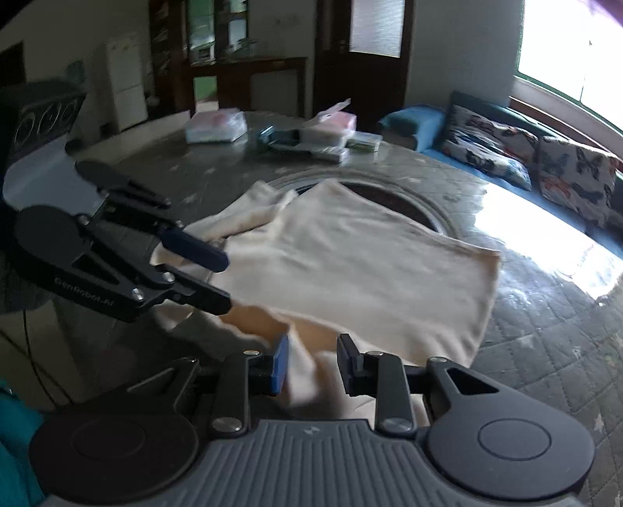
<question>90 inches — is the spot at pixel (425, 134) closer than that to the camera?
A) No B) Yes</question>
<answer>B)</answer>
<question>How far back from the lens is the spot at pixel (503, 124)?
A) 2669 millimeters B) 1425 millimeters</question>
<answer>B)</answer>
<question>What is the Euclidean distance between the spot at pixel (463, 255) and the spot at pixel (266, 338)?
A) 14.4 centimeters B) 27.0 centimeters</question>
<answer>B)</answer>
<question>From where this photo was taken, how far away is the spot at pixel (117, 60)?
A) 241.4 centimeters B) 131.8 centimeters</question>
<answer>A)</answer>
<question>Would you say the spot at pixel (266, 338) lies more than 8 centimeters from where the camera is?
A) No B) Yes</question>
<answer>B)</answer>
